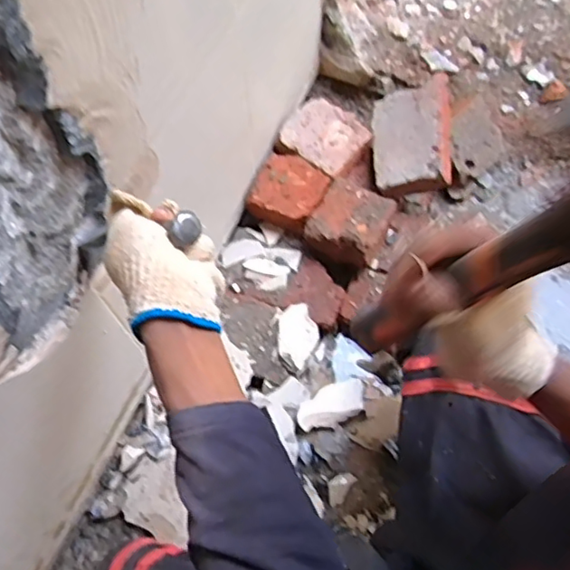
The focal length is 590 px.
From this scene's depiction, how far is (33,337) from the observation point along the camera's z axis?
524 millimetres

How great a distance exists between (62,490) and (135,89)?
0.453 m

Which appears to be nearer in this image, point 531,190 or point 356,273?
point 356,273

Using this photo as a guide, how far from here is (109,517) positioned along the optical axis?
0.761 metres

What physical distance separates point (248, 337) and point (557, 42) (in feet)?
2.541

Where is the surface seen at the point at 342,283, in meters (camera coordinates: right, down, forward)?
(0.087, -0.002, 0.893)

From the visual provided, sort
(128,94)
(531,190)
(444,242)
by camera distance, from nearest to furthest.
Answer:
(444,242) → (128,94) → (531,190)

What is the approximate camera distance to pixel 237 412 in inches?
15.22

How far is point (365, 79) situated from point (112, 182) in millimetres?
609

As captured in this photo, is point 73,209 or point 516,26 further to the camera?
point 516,26

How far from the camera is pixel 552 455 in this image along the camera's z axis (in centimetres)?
51.5

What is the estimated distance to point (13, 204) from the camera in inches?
17.74

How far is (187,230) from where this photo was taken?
1.383ft

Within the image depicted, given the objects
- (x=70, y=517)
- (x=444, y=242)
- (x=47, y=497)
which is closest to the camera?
(x=444, y=242)

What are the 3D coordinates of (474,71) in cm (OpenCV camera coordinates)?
(33.9, -38.3, 104.9)

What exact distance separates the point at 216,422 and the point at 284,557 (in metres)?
0.090

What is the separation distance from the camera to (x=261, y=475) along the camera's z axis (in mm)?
373

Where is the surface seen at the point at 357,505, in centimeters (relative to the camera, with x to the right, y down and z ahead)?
(9.7, 29.3, 78.0)

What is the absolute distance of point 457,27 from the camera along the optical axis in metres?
1.069

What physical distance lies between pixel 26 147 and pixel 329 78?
2.283ft

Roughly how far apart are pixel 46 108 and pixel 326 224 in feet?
1.596

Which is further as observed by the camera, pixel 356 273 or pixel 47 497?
pixel 356 273

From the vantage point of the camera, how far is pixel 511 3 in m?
1.106
